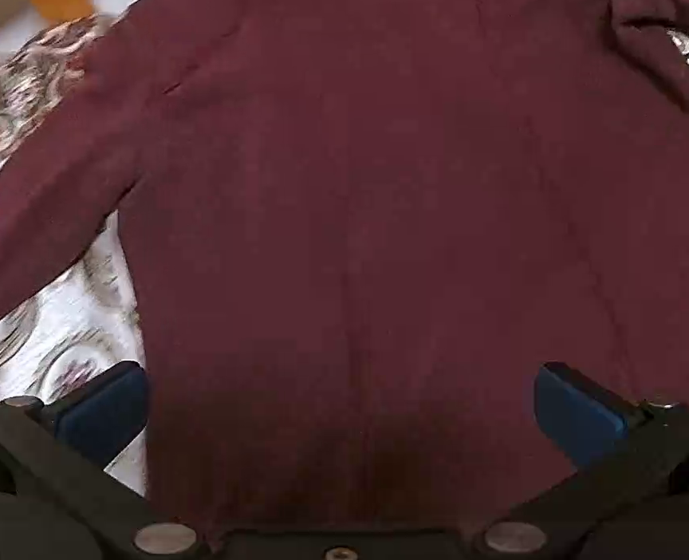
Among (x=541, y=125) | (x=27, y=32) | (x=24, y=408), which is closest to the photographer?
(x=24, y=408)

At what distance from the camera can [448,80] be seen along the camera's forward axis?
320 mm

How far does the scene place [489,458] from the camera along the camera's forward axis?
0.773ft

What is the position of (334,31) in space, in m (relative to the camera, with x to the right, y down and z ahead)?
(-0.006, -0.150, 0.340)

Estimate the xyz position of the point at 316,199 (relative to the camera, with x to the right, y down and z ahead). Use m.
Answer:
(-0.014, -0.040, 0.293)

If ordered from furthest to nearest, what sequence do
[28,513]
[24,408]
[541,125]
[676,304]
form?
[541,125] → [676,304] → [24,408] → [28,513]

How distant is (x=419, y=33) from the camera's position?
0.33m

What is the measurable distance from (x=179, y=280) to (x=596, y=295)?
20.2 centimetres

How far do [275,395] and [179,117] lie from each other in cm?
17.0

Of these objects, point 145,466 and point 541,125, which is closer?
point 145,466

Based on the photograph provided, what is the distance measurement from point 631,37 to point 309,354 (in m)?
0.24

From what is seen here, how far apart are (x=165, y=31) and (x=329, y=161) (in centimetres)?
17.8

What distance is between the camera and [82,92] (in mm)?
371

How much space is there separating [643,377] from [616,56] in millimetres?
183

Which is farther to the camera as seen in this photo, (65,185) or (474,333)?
(65,185)

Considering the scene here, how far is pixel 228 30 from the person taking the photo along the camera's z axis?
36.4cm

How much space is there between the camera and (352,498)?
241mm

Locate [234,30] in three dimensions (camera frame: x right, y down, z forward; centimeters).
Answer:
(-7.2, -16.2, 36.1)

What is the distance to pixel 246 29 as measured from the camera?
0.35 m

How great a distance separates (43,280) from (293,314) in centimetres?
16.3

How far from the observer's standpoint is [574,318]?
9.89 inches

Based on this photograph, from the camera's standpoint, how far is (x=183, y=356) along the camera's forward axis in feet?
0.92

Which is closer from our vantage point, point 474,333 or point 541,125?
point 474,333
